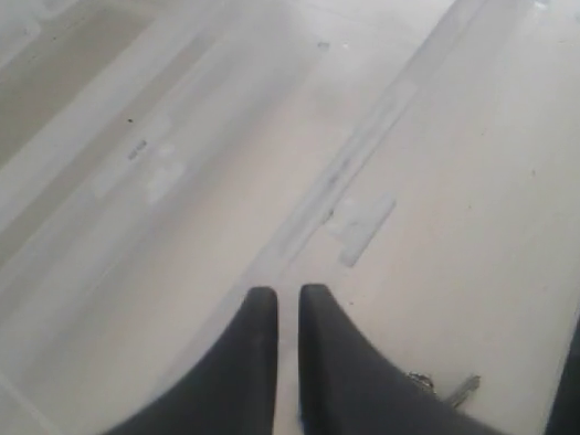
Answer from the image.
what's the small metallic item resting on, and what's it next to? It's on the pale surface, next to the right gripper finger.
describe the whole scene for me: The view looks down on a pale, whitish surface with lighter strips running diagonally across it and a few small scuffs and specks. Two dark gripper fingers come in from the bottom edge. Near the fingers at the bottom is a small metallic item, partly hidden, with a bit of blue showing between the fingers.
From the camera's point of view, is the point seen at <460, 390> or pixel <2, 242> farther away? pixel <2, 242>
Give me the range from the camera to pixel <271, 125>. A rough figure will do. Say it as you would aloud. three hundred sixty-nine millimetres
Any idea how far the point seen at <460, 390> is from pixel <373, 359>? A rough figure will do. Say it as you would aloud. one hundred eighty-nine millimetres
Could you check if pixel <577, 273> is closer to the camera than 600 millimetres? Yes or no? yes
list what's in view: Two dark gripper fingers, a pale surface with diagonal strips and patches, a small partly hidden metallic item, and a bit of something blue.
